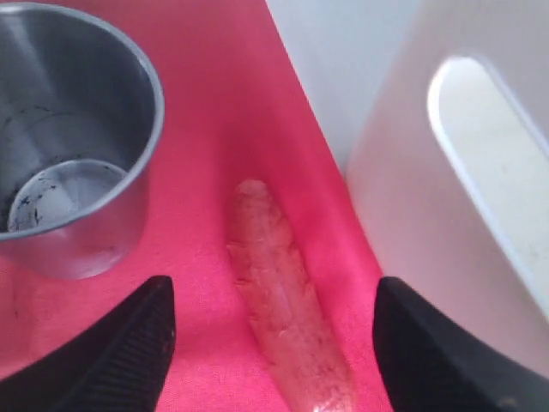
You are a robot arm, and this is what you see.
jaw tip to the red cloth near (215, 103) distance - 5 in.
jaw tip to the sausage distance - 2 in.
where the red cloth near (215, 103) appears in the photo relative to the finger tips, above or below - Above.
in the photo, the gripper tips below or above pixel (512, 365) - Above.
